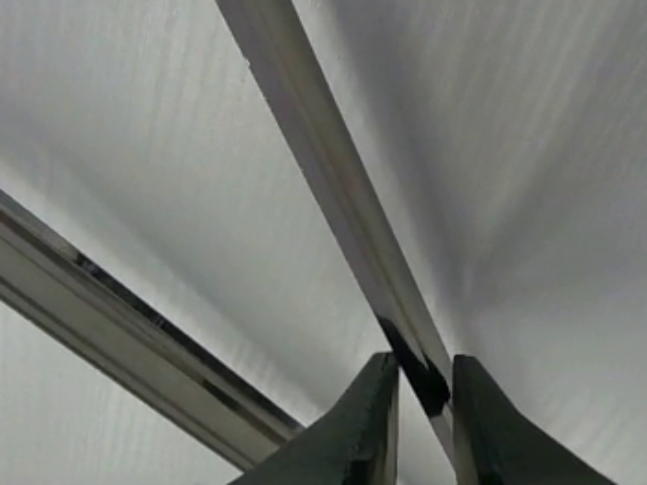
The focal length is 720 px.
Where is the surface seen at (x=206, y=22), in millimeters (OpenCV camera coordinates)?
(-22, -41, 143)

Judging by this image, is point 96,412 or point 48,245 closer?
point 48,245

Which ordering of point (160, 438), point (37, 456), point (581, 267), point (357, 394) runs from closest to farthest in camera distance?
point (357, 394) < point (581, 267) < point (160, 438) < point (37, 456)

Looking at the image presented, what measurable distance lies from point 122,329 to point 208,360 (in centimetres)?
2.2

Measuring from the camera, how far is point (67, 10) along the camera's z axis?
15.0 cm

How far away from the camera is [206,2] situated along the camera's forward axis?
0.462 ft

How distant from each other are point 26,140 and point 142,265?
37mm

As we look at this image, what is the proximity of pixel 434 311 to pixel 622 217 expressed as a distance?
0.047 metres

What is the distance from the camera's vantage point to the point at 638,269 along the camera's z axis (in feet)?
0.468

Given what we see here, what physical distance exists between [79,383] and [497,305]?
12.1cm

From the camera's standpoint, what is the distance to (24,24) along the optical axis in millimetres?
155

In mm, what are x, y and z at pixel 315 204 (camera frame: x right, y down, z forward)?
(-1, -8, 157)

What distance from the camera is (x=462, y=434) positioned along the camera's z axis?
11.1 cm

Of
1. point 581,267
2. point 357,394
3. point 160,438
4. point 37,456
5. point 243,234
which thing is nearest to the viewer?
point 357,394

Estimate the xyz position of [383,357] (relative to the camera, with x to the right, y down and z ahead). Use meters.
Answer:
(0.012, 0.023, 0.145)

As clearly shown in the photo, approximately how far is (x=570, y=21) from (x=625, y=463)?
11.2 cm

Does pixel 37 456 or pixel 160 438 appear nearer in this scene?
pixel 160 438

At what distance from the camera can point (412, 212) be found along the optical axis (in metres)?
0.151

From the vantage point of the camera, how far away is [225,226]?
167 mm

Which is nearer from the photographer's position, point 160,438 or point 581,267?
point 581,267

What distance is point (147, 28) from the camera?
14.7 cm

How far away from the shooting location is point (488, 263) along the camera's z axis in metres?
0.153

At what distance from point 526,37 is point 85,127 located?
0.311ft
